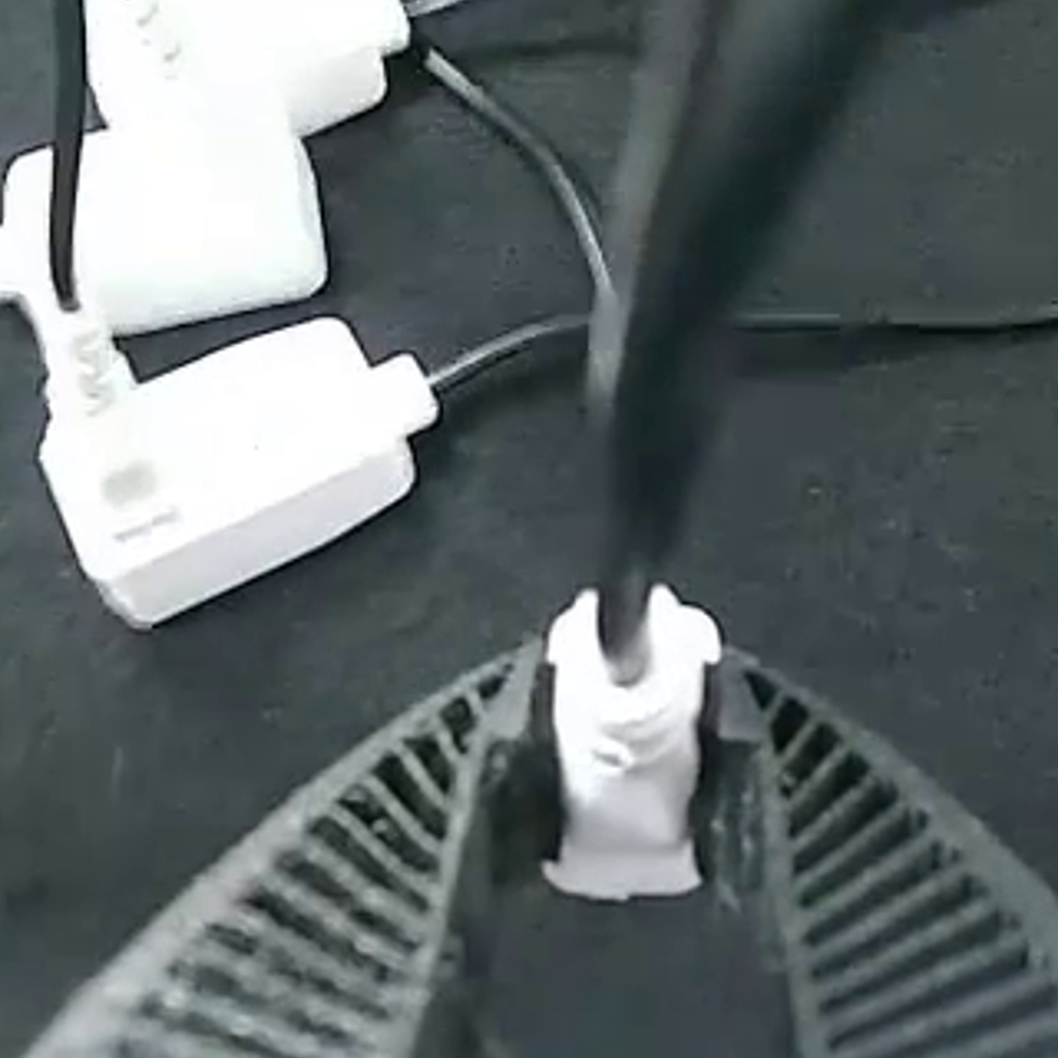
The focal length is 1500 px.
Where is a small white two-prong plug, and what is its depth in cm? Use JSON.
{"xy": [623, 765], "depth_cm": 12.1}
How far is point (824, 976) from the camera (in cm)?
9.4
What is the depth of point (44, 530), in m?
0.239
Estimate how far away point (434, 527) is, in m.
0.238
